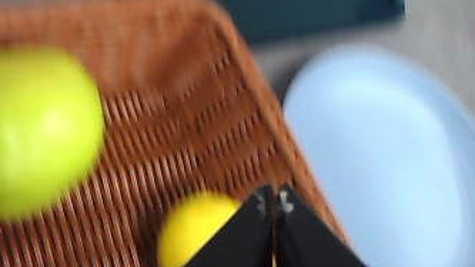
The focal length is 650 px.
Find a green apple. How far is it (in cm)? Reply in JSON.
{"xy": [14, 129], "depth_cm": 27.9}
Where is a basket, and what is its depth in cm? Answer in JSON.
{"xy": [196, 122], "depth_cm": 39.9}
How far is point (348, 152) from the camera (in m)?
0.47
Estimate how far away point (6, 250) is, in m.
0.32
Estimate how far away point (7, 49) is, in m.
0.33
